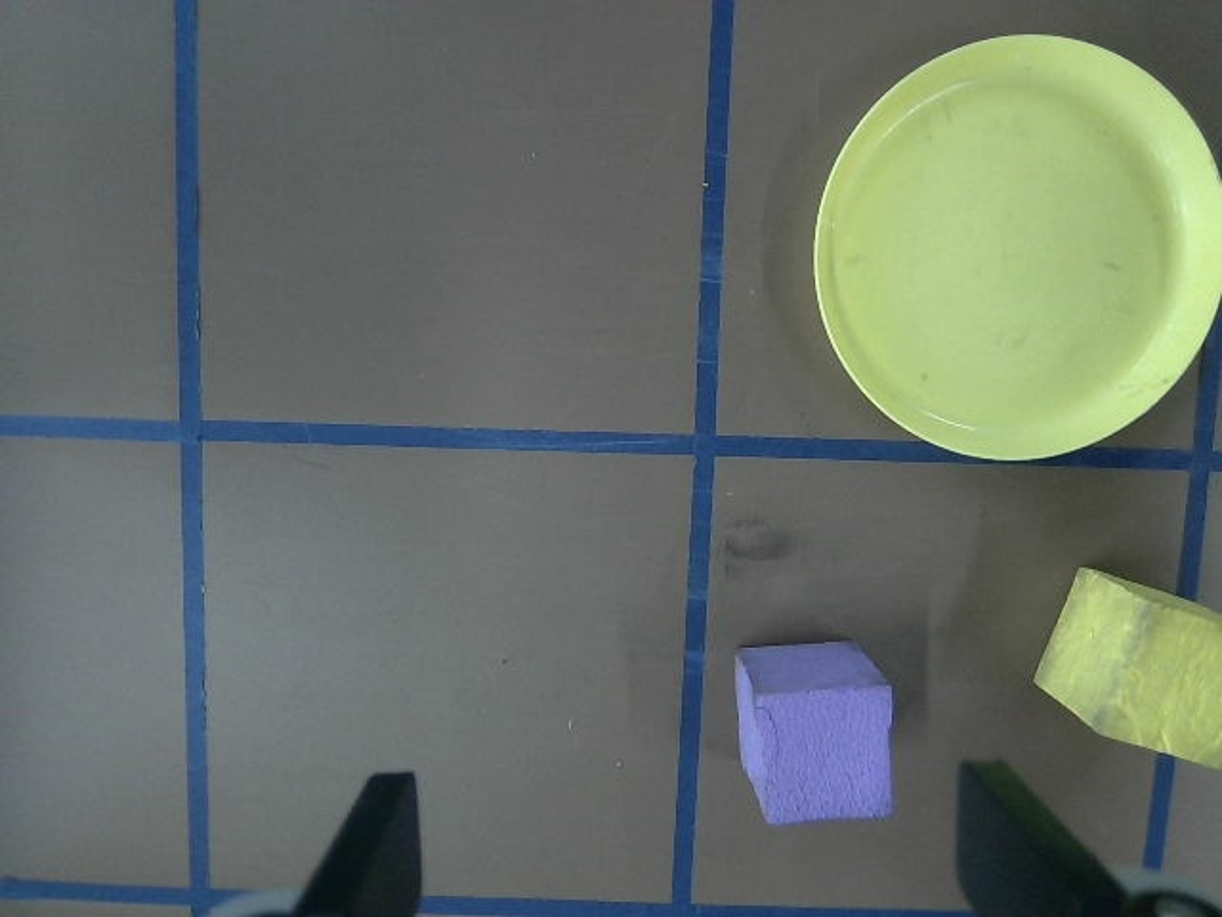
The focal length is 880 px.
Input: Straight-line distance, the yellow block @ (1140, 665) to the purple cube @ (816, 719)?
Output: 5.5 in.
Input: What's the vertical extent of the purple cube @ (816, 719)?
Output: 2.5 in.
